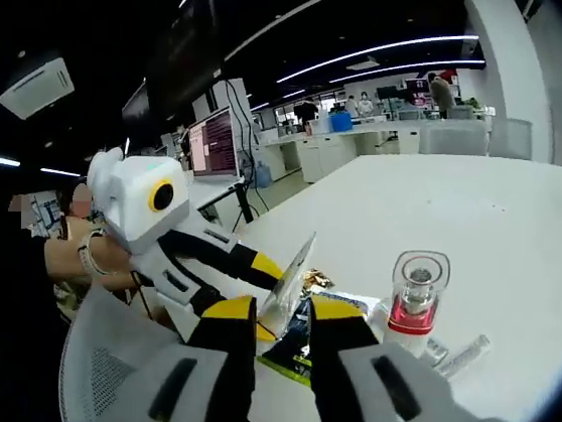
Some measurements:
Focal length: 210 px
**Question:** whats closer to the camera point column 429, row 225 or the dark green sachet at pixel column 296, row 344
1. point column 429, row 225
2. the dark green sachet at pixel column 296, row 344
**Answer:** 2. the dark green sachet at pixel column 296, row 344

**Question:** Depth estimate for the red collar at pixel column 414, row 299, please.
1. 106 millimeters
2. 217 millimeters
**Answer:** 1. 106 millimeters

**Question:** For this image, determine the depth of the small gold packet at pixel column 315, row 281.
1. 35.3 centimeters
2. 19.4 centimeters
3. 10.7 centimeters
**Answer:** 1. 35.3 centimeters

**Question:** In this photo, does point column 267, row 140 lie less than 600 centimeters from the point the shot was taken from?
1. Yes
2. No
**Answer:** 1. Yes

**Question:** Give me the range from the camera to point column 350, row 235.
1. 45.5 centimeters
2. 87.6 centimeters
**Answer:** 1. 45.5 centimeters

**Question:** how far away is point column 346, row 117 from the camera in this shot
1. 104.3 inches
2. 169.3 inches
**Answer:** 1. 104.3 inches

